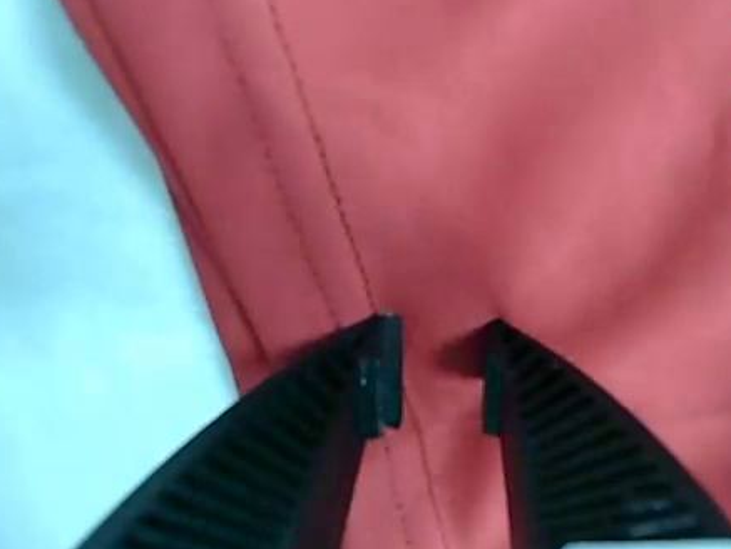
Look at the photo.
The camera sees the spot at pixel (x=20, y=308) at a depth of 4.7 inches.
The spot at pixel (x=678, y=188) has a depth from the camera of 4.9 inches.
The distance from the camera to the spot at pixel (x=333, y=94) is 4.4 inches.
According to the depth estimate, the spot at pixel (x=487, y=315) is 5.2 inches from the camera.
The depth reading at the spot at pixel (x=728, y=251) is 5.0 inches.
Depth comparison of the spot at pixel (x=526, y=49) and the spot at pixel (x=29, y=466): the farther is the spot at pixel (x=29, y=466).
